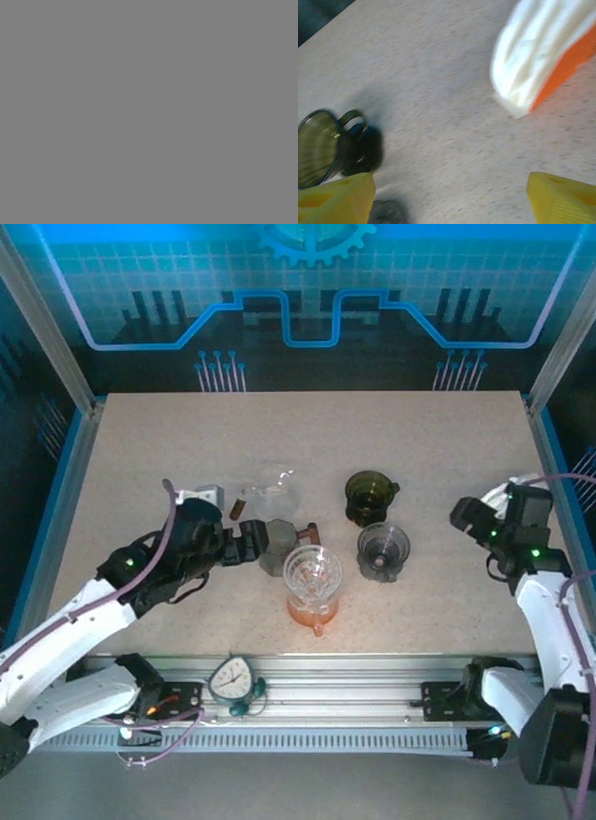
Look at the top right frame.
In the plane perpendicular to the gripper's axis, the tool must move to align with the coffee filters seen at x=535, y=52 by 76 mm right and 50 mm up.
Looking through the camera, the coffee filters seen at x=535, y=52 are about 160 mm away.
